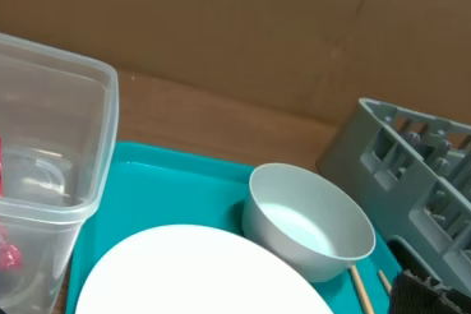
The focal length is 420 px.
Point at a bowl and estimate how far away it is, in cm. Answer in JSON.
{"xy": [304, 220], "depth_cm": 41.2}
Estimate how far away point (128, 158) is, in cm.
40.9
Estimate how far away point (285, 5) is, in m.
0.577
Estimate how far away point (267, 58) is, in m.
0.618
